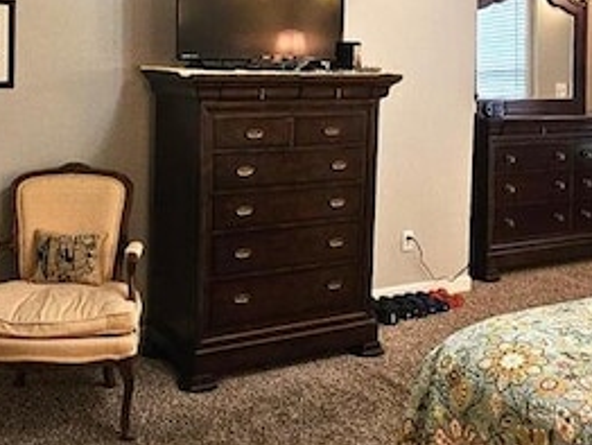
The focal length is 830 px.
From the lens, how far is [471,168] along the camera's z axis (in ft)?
16.4

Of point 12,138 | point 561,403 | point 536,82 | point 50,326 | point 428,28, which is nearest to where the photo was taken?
point 561,403

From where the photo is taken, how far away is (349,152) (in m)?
3.81

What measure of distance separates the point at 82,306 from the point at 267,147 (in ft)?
3.34

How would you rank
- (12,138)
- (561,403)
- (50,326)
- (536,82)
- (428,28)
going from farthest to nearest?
(536,82) → (428,28) → (12,138) → (50,326) → (561,403)

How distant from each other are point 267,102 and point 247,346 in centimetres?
106

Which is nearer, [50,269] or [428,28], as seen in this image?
[50,269]

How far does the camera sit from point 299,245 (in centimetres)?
376

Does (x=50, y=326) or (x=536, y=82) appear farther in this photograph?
(x=536, y=82)

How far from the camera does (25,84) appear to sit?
353 centimetres

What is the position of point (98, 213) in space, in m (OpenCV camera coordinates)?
(-0.87, -0.05, 3.62)

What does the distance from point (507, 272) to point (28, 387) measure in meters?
3.10

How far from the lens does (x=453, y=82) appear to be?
4773mm

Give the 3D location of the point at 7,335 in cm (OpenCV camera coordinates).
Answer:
(-103, 39, 299)

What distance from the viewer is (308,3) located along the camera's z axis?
3883 millimetres

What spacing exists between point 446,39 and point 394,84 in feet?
2.29

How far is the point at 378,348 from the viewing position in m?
4.06

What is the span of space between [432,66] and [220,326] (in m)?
2.02

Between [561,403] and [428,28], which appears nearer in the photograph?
[561,403]

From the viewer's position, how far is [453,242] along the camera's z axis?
16.3 ft

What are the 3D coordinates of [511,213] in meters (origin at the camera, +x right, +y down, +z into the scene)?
(1.35, -0.08, 5.32)

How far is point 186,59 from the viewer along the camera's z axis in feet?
12.0

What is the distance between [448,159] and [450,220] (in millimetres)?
364
